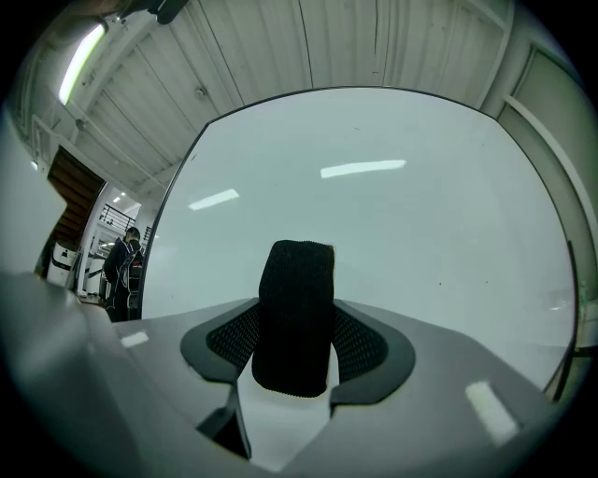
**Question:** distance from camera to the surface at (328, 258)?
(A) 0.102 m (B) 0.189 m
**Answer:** (A)

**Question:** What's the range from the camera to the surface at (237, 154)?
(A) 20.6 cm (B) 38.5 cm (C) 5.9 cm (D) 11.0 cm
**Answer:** (A)

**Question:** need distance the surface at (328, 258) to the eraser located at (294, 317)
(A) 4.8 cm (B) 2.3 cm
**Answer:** (A)

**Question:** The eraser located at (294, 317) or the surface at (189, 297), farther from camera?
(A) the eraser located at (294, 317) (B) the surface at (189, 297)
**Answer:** (B)

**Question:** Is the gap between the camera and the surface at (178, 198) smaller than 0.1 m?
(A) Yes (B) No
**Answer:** (B)

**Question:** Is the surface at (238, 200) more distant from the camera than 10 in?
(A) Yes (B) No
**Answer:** (B)

